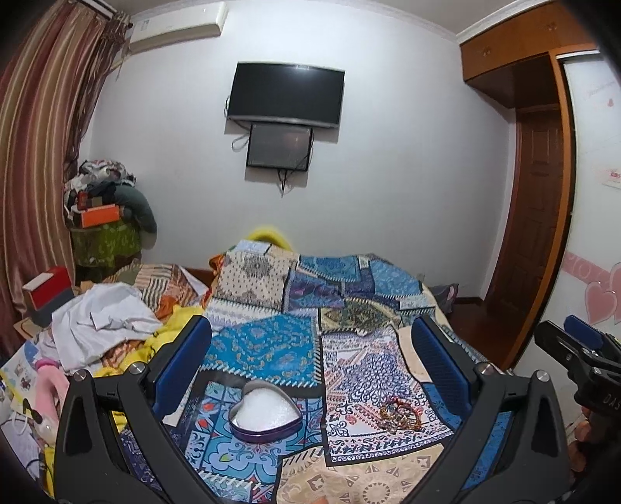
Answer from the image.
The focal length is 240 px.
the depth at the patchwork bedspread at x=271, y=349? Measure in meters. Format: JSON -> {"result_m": 0.433}
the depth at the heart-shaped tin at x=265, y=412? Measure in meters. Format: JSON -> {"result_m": 0.277}
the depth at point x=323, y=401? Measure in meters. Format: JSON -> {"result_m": 0.322}
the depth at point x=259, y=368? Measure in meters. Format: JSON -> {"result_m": 0.388}
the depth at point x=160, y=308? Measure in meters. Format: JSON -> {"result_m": 0.823}
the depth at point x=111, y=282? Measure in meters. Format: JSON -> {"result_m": 0.835}
